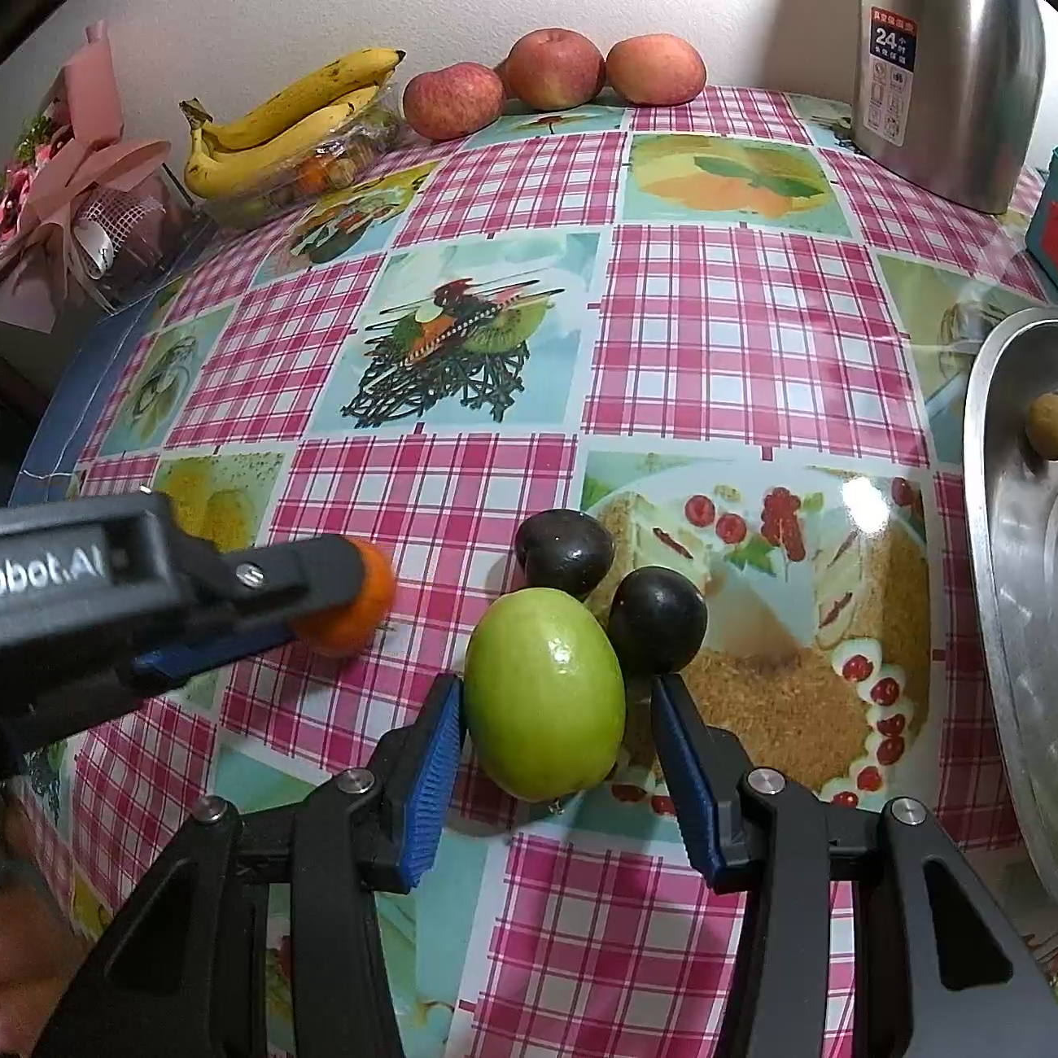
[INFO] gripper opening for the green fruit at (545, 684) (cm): 4
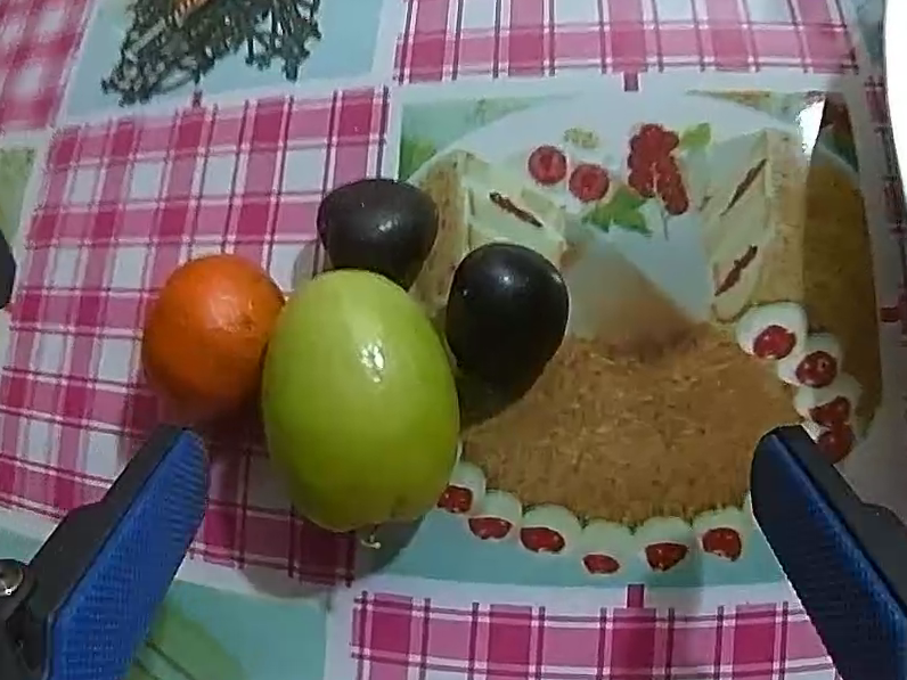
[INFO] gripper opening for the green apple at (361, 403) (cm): 4
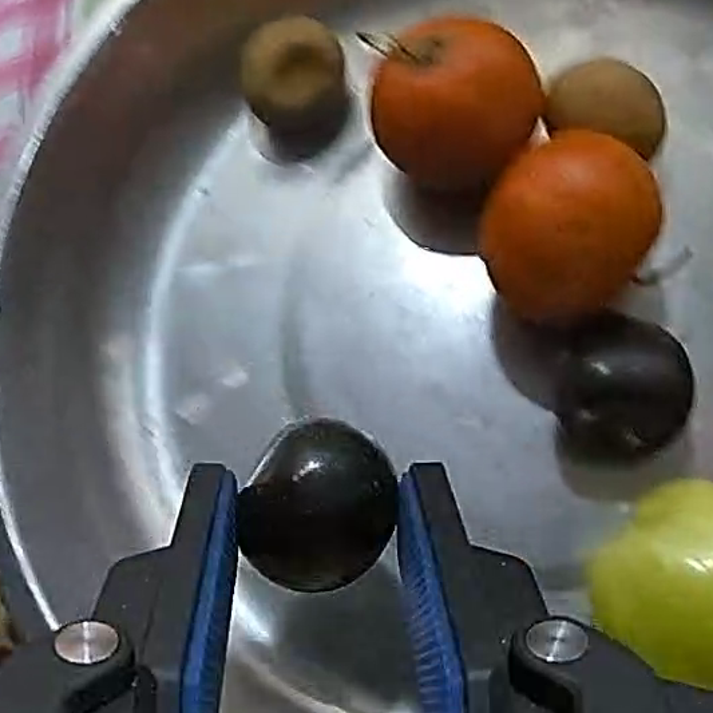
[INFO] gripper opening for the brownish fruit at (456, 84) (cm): 3
